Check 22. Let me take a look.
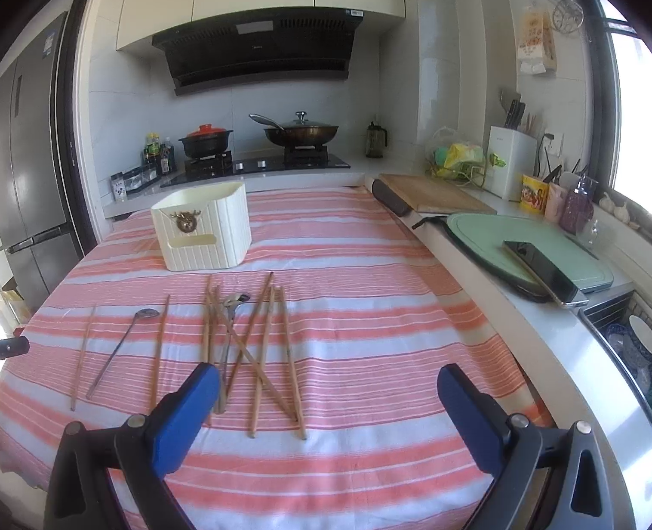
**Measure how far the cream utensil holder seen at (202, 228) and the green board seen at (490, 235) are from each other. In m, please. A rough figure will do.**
The Euclidean distance from the cream utensil holder seen at (202, 228) to the green board seen at (490, 235) measures 0.48 m.

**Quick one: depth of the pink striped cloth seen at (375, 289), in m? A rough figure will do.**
The distance between the lens and the pink striped cloth seen at (375, 289) is 0.38 m.

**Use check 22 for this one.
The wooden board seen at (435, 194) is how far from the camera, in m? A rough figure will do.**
The distance from the camera to the wooden board seen at (435, 194) is 0.58 m.

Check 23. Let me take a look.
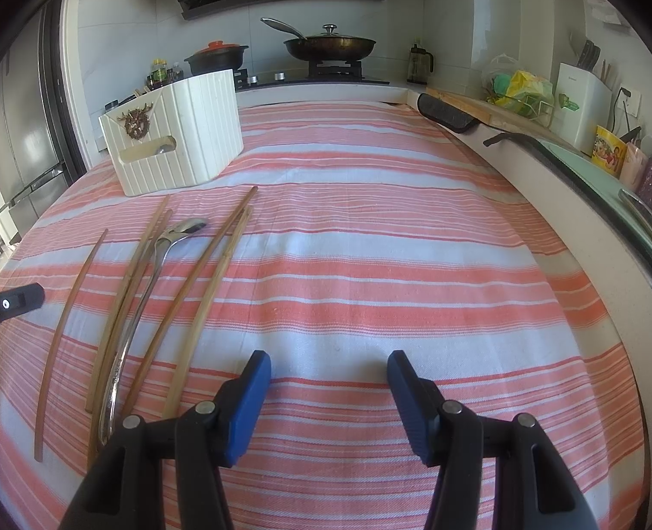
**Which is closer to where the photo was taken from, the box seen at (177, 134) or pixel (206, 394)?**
Between the box seen at (177, 134) and pixel (206, 394), the lens is nearest to pixel (206, 394).

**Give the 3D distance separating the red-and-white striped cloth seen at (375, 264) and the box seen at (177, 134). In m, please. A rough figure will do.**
The red-and-white striped cloth seen at (375, 264) and the box seen at (177, 134) sit about 0.23 m from each other.

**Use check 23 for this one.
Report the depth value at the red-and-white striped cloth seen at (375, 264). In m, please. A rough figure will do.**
The red-and-white striped cloth seen at (375, 264) sits 0.16 m from the camera.

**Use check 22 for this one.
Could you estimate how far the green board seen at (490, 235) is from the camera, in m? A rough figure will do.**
Seen from the camera, the green board seen at (490, 235) lies at a depth of 0.39 m.

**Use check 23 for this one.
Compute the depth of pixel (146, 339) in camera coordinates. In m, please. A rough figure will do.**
Relative to the camera, pixel (146, 339) sits at a depth of 0.13 m.

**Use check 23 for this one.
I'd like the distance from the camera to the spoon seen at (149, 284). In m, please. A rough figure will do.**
From the look of it, the spoon seen at (149, 284) is 0.16 m from the camera.

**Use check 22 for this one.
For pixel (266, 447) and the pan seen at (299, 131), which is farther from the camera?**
As for pixel (266, 447) and the pan seen at (299, 131), the farther away is the pan seen at (299, 131).

